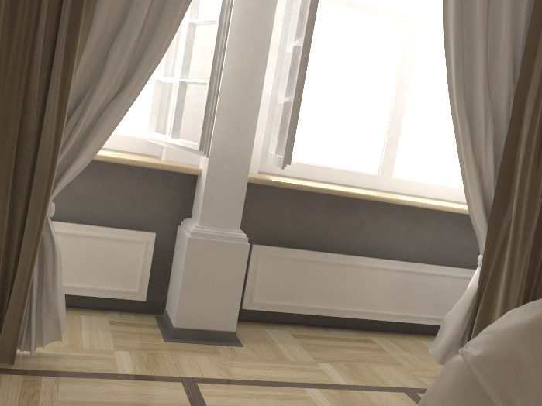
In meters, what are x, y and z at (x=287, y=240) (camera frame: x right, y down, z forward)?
(0.09, 0.21, 3.76)

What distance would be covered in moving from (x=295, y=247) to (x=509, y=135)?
1.28 metres

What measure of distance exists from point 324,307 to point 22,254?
1.72 m

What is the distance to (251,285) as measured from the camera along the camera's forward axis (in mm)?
3626

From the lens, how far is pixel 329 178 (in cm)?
390

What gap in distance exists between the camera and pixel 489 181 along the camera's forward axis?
3228 millimetres

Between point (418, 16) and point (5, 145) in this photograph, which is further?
point (418, 16)

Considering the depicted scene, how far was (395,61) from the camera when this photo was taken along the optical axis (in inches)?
156

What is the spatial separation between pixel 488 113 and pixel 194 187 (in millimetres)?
1499

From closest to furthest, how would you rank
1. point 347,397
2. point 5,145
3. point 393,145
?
1. point 5,145
2. point 347,397
3. point 393,145

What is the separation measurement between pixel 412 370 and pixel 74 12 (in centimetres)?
223

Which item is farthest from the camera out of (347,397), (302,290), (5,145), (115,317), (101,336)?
(302,290)

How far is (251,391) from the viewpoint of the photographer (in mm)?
2755

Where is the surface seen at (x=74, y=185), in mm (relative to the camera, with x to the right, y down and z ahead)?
(-963, -85, 3411)

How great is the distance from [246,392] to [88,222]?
1269mm

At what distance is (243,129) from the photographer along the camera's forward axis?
3.23 meters

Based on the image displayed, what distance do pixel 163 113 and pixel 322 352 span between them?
1.47 m

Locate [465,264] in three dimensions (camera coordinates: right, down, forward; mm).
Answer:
(1172, 371, 4105)

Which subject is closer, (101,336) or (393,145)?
(101,336)

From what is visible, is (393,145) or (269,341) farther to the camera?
(393,145)

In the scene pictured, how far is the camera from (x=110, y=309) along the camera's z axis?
11.6 feet

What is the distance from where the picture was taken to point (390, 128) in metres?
3.96

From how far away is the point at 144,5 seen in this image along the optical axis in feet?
8.71
